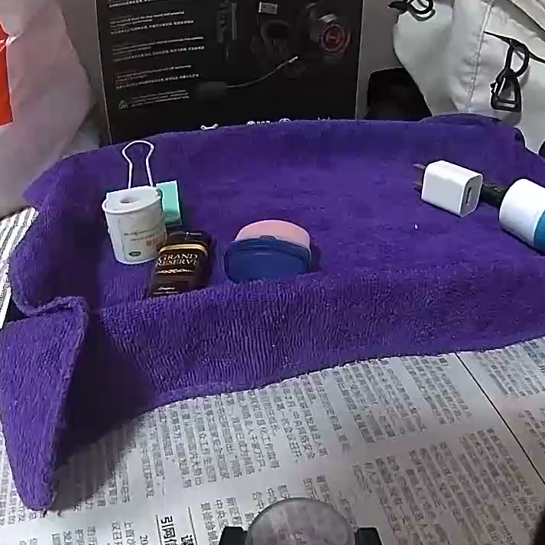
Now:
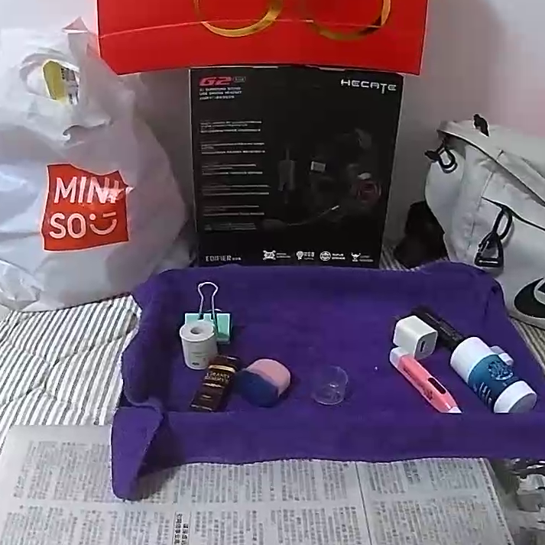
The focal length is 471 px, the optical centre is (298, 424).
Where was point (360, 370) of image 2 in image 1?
[395, 230]
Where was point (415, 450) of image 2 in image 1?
[529, 324]
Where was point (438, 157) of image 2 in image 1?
[408, 6]
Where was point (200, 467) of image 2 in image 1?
[183, 411]
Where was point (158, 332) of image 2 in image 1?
[67, 220]
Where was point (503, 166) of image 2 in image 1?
out of view
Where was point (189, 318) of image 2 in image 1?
[115, 194]
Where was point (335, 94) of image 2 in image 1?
out of view
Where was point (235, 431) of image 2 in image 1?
[245, 322]
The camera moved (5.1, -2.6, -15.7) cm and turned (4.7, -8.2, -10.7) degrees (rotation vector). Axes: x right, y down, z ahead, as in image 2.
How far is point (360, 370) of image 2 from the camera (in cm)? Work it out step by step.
Match in image 1: (395, 230)
Lens distortion: too large to triangulate
Depth by eye ≈ 39.1 cm
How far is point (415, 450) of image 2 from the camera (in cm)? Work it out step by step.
Match in image 1: (529, 324)
Lens distortion: too large to triangulate
Depth by eye ≈ 32.4 cm
